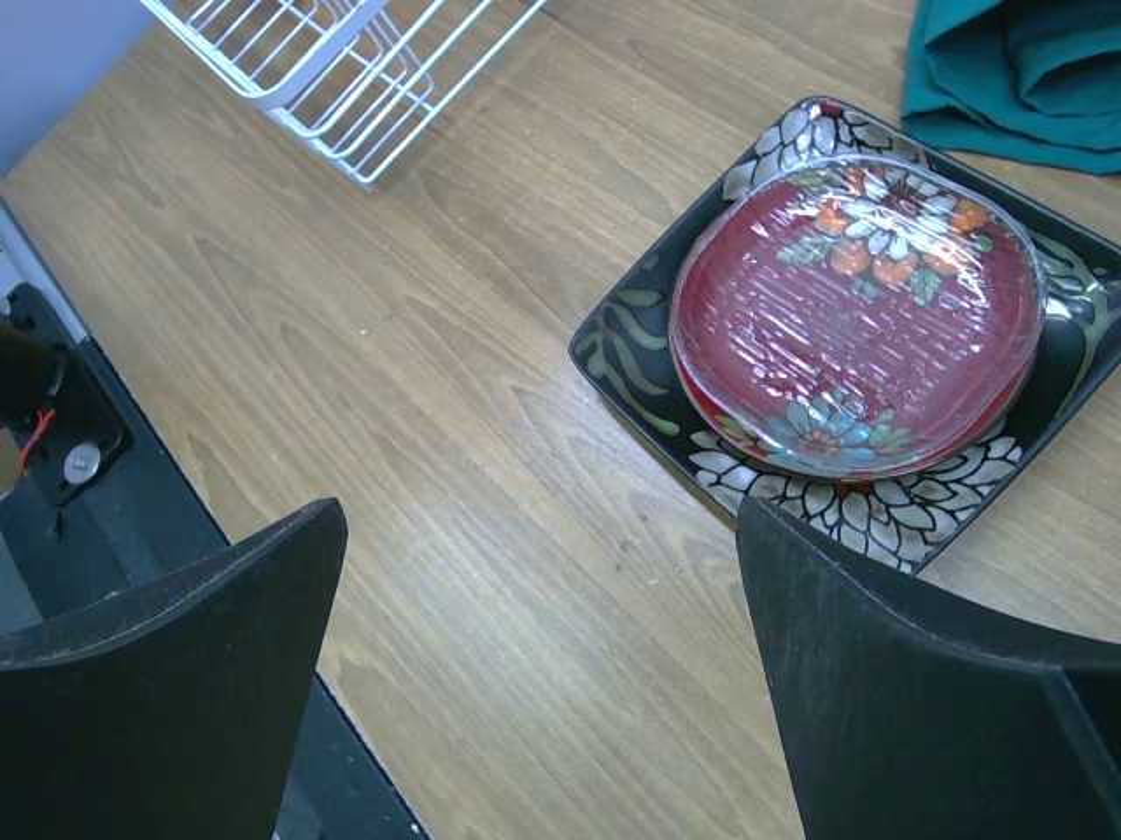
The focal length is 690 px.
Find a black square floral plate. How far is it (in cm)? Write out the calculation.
Location: (901, 520)
Endpoints: (710, 494), (999, 184)
Size in pixels = √((999 - 710)² + (494 - 184)²) = 424 px
Physical size ≈ 19.2 cm
Distance from the camera = focal length × physical size / size in pixels = 690 × 19.2 / 424 = 31.2 cm
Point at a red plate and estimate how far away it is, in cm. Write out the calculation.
Location: (859, 310)
Endpoints: (697, 241), (1010, 398)
Size in pixels = √((1010 - 697)² + (398 - 241)²) = 350 px
Physical size ≈ 15.1 cm
Distance from the camera = focal length × physical size / size in pixels = 690 × 15.1 / 350 = 29.8 cm
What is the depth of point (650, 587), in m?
0.328
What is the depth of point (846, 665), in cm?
9.0
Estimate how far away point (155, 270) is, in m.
0.501
